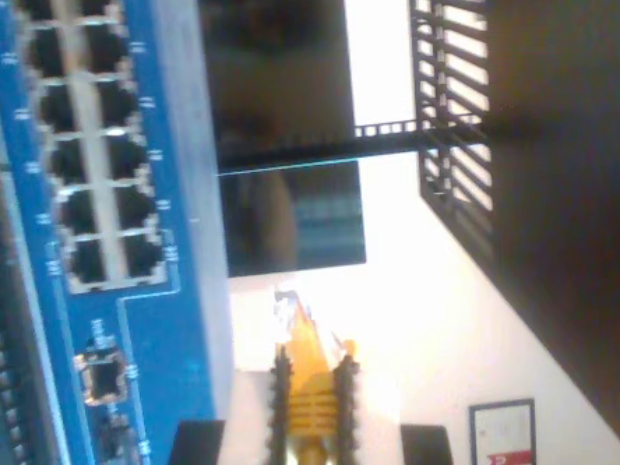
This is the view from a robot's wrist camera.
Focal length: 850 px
Seen from the camera, the surface at (91, 123) lies at a depth of 8.7 inches.
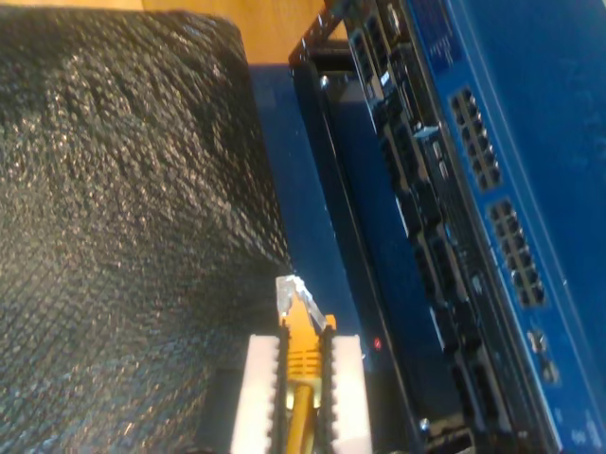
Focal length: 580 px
Seen from the camera, the surface at (276, 116) lies at a depth of 26.8 inches.
